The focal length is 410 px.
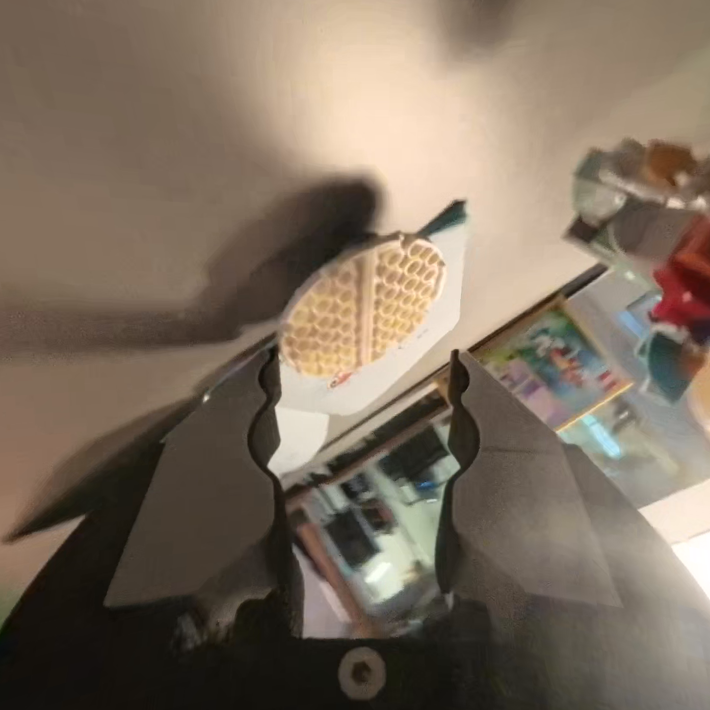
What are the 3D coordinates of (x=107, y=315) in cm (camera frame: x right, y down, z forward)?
(-6.0, -0.9, 10.3)

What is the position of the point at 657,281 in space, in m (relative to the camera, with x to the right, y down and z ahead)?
(0.081, -0.019, 0.110)

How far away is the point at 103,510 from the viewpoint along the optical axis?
0.248 ft

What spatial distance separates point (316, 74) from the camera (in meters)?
0.081

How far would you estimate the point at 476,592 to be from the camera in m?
0.066

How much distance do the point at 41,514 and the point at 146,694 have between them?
17.7 centimetres

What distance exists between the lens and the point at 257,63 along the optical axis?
74 mm

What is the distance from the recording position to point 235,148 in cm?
8.5

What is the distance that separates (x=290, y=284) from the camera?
0.452ft

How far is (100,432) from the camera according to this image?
0.147 m

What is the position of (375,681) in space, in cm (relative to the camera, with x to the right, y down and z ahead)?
(0.3, 4.1, 4.8)

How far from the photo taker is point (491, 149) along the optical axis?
138 mm

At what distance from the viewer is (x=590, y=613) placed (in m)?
0.056

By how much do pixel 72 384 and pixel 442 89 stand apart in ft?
0.404
